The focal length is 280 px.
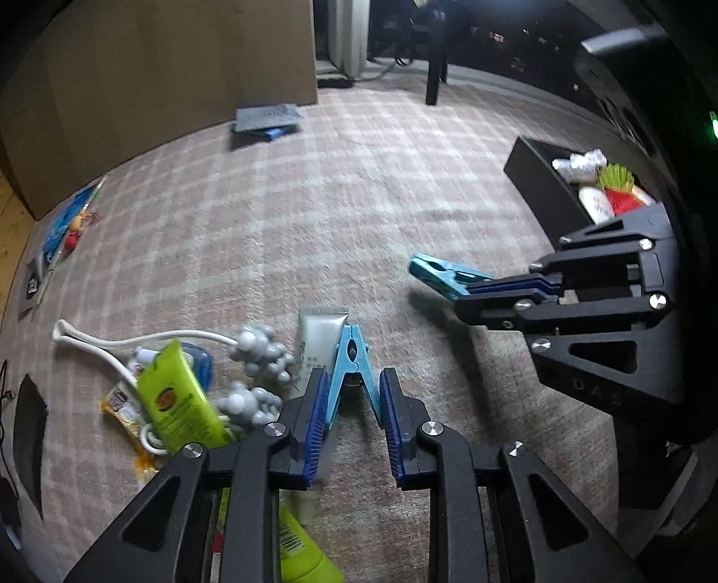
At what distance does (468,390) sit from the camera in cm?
14.2

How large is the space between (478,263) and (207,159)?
0.893ft

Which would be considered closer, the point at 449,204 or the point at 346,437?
the point at 346,437

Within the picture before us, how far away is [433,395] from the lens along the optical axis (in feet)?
0.464

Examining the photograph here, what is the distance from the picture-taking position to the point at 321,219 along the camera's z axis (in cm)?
19.1

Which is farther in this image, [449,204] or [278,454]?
[449,204]

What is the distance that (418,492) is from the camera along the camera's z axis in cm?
11.8

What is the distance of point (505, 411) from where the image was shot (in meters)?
0.136

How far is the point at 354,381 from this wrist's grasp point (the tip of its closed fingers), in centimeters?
0.4

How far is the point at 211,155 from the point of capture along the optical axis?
231 mm

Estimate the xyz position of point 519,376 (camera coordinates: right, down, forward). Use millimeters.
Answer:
(102, 45, 145)

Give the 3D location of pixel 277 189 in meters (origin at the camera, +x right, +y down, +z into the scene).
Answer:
(-0.063, -0.093, 0.204)

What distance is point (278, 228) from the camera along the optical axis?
0.612ft

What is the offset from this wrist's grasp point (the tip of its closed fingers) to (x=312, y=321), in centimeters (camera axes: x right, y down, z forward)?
(-2.3, -2.5, 2.2)

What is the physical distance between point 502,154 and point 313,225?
0.766 ft

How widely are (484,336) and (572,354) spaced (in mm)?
85

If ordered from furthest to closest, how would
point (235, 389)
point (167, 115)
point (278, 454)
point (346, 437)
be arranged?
1. point (167, 115)
2. point (346, 437)
3. point (235, 389)
4. point (278, 454)

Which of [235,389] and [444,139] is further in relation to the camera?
[444,139]

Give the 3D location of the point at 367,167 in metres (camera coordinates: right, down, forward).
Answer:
(0.011, -0.119, 0.218)

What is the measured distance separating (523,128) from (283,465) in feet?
1.530

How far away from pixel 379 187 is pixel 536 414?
0.200 m

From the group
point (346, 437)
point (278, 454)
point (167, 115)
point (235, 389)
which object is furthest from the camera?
point (167, 115)

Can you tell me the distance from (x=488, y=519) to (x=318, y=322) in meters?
0.152

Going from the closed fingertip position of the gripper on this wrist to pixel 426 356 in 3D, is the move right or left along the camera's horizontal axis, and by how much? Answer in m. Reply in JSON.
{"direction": "right", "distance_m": 0.041}

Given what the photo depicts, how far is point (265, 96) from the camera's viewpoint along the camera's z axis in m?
0.252

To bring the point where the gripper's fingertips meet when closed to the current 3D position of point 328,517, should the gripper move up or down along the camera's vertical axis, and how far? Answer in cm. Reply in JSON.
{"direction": "down", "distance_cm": 7.6}

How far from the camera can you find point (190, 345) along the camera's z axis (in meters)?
0.137
